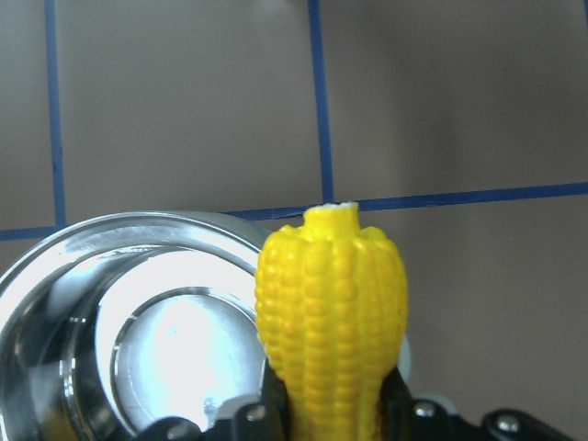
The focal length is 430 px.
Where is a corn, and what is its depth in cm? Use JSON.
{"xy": [332, 303], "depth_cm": 12.4}
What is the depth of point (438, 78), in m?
0.37
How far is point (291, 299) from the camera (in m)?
0.13
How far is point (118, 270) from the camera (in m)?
0.30
